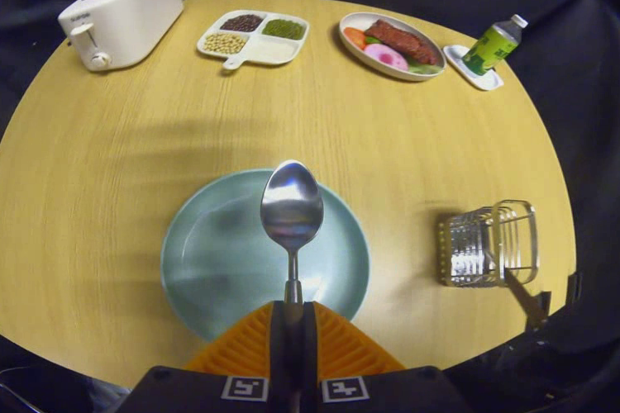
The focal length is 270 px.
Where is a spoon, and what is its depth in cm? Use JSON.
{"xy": [290, 206], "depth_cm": 15.5}
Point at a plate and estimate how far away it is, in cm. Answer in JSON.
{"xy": [224, 263], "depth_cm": 25.4}
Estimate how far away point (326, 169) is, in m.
0.31
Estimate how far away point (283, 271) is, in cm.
26.2
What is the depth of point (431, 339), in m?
0.27
